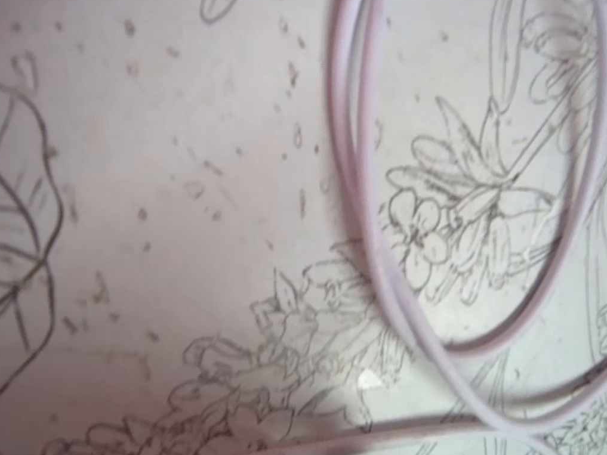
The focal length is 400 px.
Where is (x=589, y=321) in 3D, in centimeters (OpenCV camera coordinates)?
(8.9, 2.7, 11.6)

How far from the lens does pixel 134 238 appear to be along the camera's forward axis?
0.284ft

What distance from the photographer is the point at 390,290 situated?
0.317 ft

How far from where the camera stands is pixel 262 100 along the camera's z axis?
9.2cm

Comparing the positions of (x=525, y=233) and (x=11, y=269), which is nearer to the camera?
(x=11, y=269)

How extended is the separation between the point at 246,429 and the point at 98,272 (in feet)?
0.15

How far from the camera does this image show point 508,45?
10.6 centimetres

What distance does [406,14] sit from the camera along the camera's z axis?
3.90 inches

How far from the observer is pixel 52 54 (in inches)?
3.25

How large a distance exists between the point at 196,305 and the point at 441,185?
6.6 centimetres

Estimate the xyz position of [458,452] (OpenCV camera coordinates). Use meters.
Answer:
(0.044, 0.060, 0.107)

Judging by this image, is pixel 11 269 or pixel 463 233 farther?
pixel 463 233

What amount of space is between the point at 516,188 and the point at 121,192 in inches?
3.88

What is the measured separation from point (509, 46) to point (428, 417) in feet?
0.32

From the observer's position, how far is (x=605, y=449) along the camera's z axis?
120mm

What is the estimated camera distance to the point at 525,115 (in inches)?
4.26

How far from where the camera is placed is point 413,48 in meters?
0.10

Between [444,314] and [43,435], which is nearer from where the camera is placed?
[43,435]

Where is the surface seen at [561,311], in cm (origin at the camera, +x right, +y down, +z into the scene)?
(7.8, 2.4, 11.4)

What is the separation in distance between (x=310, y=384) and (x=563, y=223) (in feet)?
0.28

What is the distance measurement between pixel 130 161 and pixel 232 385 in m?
0.05
